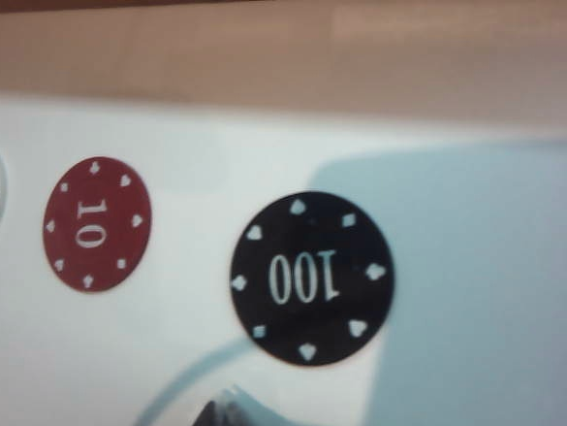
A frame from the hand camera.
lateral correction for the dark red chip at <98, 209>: left 40 mm
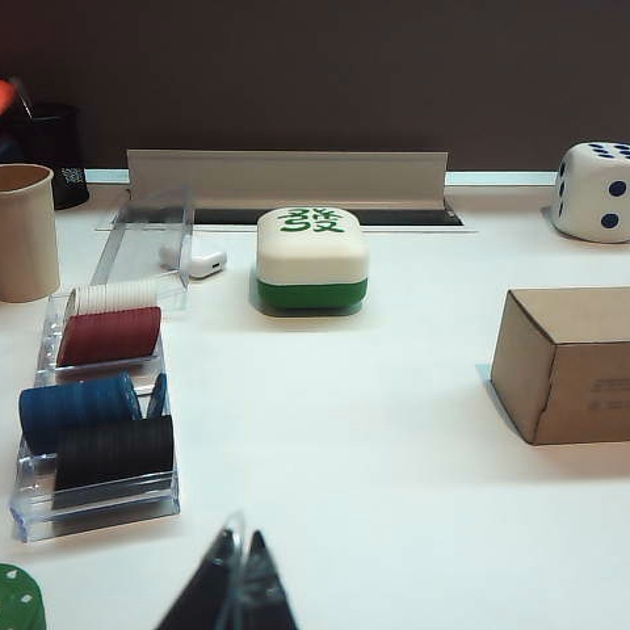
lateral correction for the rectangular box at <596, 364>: right 164 mm
